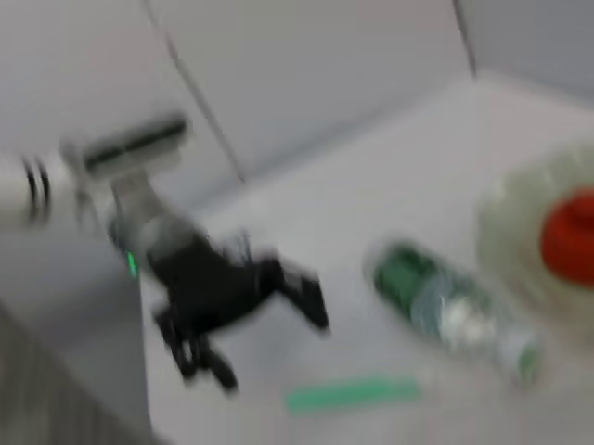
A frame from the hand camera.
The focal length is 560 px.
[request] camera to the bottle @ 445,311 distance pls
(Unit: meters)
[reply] 0.462
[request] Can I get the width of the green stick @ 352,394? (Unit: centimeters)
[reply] 2.1
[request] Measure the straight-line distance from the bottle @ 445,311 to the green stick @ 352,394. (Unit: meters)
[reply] 0.104
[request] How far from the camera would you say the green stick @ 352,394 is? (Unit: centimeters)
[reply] 47.1
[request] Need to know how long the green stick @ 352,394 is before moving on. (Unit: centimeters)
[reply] 11.7
